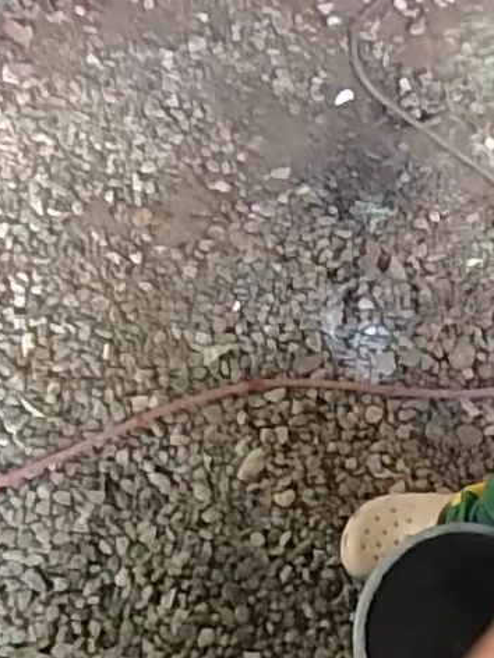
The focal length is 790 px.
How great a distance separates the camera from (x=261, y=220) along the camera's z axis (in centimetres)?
144.2

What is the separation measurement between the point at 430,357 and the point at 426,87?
0.615m

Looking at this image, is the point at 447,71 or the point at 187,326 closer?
the point at 187,326

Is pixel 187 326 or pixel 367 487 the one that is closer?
pixel 367 487

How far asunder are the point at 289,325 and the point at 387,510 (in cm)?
36.3

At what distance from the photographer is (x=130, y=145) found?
154.1 centimetres

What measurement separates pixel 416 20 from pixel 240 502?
1114 mm

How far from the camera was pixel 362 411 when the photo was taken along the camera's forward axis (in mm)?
1253

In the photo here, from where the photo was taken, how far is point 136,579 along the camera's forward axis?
1.151 m

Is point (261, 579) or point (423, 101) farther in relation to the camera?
point (423, 101)

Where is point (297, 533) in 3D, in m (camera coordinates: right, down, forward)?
(0.076, 0.304, 1.164)

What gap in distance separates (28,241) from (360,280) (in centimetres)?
60.1

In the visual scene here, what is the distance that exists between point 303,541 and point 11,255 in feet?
2.388

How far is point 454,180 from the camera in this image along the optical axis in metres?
1.480

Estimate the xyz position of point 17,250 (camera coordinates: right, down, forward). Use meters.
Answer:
(-0.412, -0.141, 1.441)

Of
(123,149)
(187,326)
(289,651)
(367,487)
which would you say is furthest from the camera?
(123,149)

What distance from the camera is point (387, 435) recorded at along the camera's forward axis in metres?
1.234

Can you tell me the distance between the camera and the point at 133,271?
4.638 ft

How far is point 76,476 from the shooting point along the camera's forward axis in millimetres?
1222

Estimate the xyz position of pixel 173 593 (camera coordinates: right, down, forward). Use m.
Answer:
(-0.106, 0.384, 1.137)

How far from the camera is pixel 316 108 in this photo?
159.4 centimetres

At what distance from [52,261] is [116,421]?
34.2 centimetres

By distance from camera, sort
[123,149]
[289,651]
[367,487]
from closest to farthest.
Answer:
1. [289,651]
2. [367,487]
3. [123,149]
